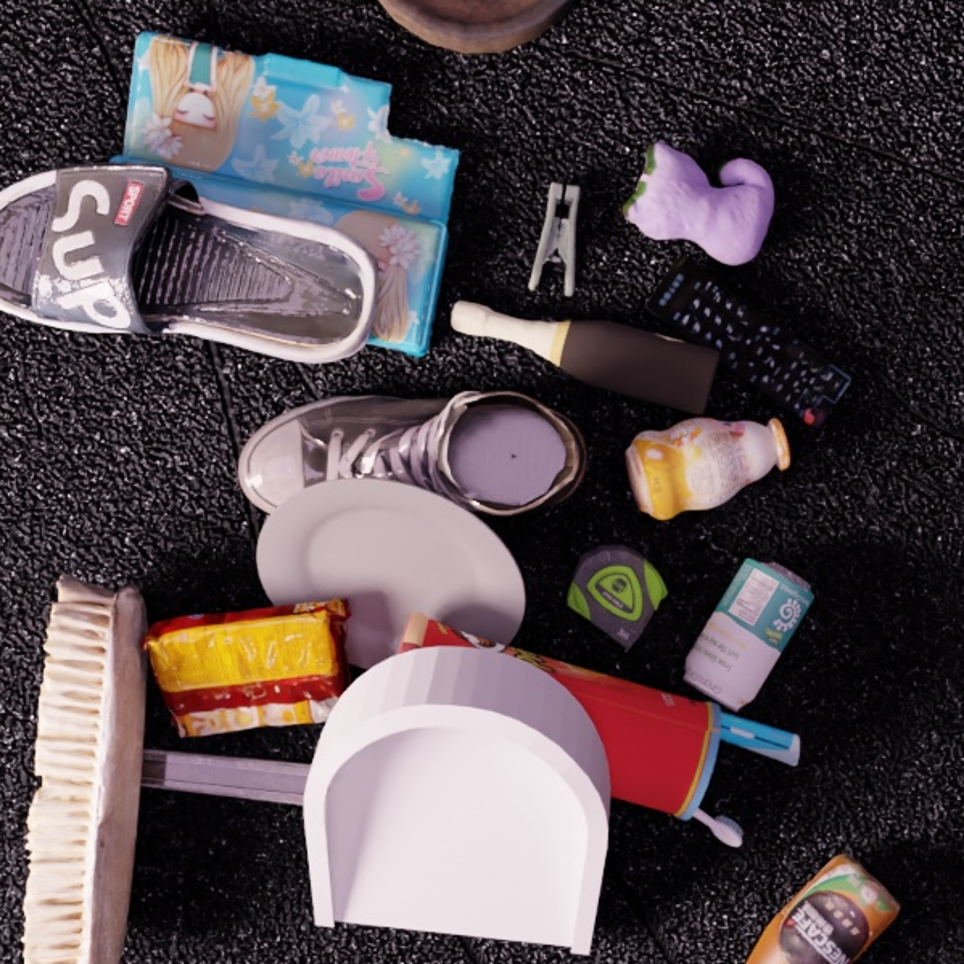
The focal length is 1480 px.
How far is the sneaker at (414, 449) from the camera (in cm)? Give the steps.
Opposite edges: (238, 455), (585, 455)
Physical span parallel to the image plane ≈ 22.8 cm
Apparent span = 585 - 238 = 347 px
Depth = focal length · physical span / apparent span = 1480 · 22.8 / 347 = 97.2 cm
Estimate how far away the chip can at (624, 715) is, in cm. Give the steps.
Opposite edges: (399, 648), (718, 746)
Physical span parallel to the image plane ≈ 22.0 cm
Apparent span = √((718 - 399)² + (746 - 648)²) = 334 px
Depth = focal length · physical span / apparent span = 1480 · 22.0 / 334 = 97.5 cm
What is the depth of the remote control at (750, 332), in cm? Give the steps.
Opposite edges: (663, 281), (835, 407)
Physical span parallel to the image plane ≈ 15.0 cm
Apparent span = √((835 - 663)² + (407 - 281)²) = 213 px
Depth = focal length · physical span / apparent span = 1480 · 15.0 / 213 = 104.2 cm
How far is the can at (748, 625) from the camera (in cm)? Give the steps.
Opposite edges: (786, 568), (708, 697)
Physical span parallel to the image plane ≈ 10.4 cm
Apparent span = √((786 - 708)² + (697 - 568)²) = 151 px
Depth = focal length · physical span / apparent span = 1480 · 10.4 / 151 = 101.9 cm
